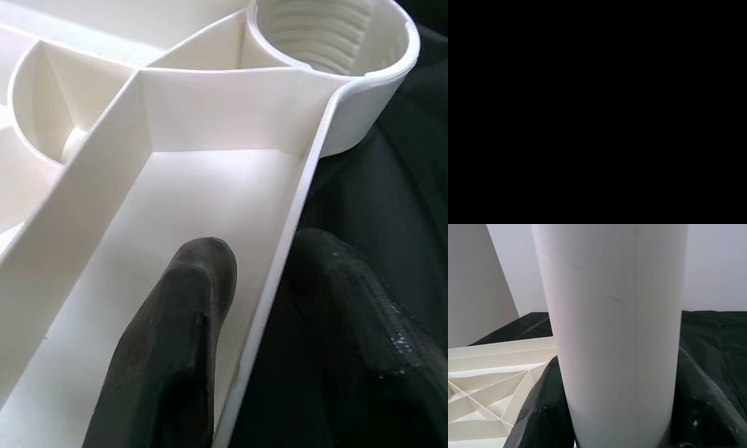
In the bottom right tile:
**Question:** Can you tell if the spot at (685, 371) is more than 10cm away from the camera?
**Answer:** no

